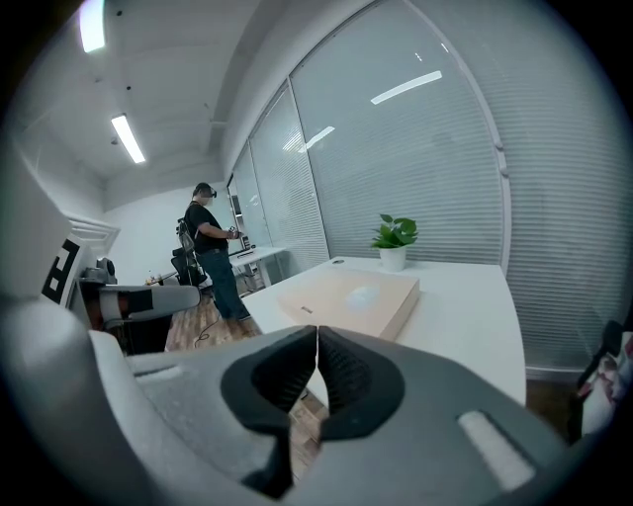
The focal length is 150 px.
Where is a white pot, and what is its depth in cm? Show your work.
Position in the image: (393, 260)
Edges: (380, 261), (405, 258)
Span in the image = √((405 - 380)² + (261 - 258)²) = 25 px
Physical span ≈ 9.1 cm
Distance from the camera = focal length × physical span / span in the image = 150 × 9.1 / 25 = 54.6 cm
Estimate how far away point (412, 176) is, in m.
0.59
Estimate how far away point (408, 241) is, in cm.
48.2
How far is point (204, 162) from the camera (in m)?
2.86
